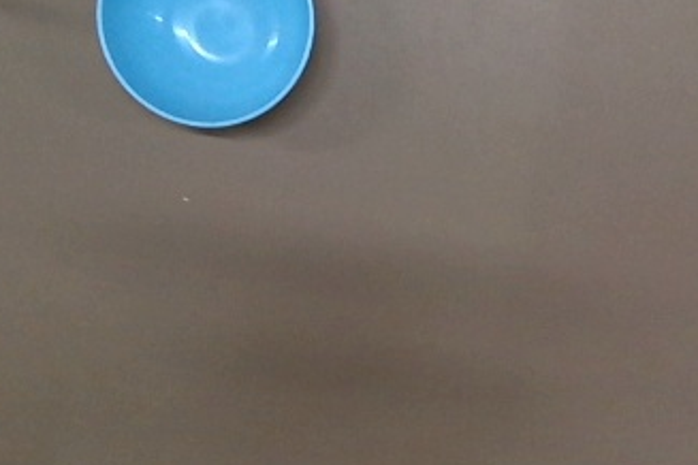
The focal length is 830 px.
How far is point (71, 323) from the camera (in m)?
0.58
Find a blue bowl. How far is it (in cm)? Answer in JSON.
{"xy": [205, 1], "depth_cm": 54.5}
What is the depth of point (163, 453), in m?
0.60
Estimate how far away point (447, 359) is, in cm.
60.1
